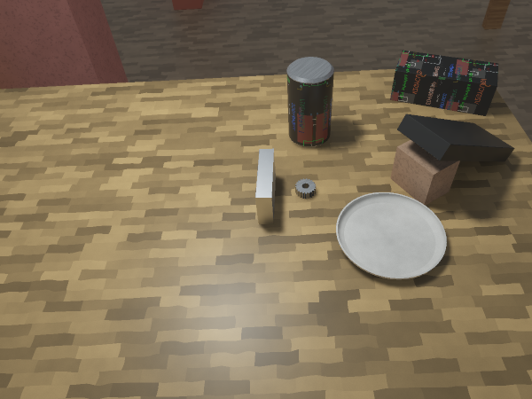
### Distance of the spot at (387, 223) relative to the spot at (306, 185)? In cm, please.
12 cm

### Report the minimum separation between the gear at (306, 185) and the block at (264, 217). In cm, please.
3 cm

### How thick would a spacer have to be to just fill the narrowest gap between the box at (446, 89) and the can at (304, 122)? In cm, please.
14 cm

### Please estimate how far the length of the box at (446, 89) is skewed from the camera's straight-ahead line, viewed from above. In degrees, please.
64 degrees

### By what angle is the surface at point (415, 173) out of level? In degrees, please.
90 degrees

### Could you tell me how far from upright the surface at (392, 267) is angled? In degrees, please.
90 degrees

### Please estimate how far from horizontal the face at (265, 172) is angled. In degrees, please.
0 degrees

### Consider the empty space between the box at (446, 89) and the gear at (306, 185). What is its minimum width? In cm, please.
25 cm

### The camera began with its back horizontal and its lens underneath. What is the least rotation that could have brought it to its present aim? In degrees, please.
42 degrees

